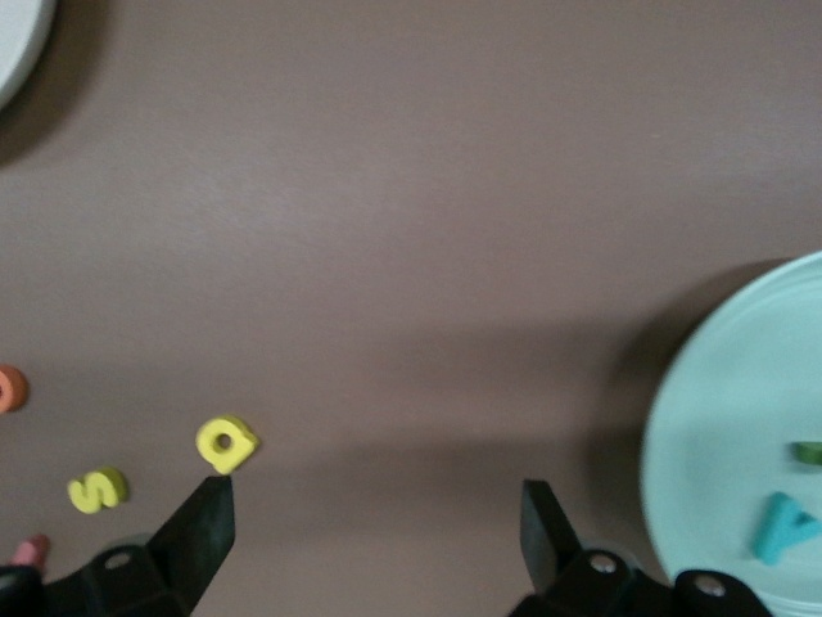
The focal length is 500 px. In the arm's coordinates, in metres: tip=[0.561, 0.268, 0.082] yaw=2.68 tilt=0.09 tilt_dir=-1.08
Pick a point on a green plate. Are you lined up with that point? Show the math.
Green plate: pixel (719, 426)
Going straight down, the gripper lands at: (403, 418)
Gap right in the image ~ 0.152 m
Gap up in the image ~ -0.002 m
Image right, in the arm's axes = (cos(yaw), sin(yaw)) = (cos(2.68), sin(2.68)) = (-0.895, 0.445)
Image up, in the arm's axes = (-sin(yaw), cos(yaw)) = (-0.445, -0.895)
Move = gap right * image right + gap up * image up = 0.152 * (-0.895, 0.445) + (-0.002) * (-0.445, -0.895) = (-0.135, 0.069) m
Target = tip + move = (0.561, 0.268) + (-0.135, 0.069) = (0.426, 0.337) m
Length of the move = sqrt((-0.135)**2 + 0.069**2) = 0.152 m
Lined up (within 0.02 m)? 0.152 >= 0.02, so no
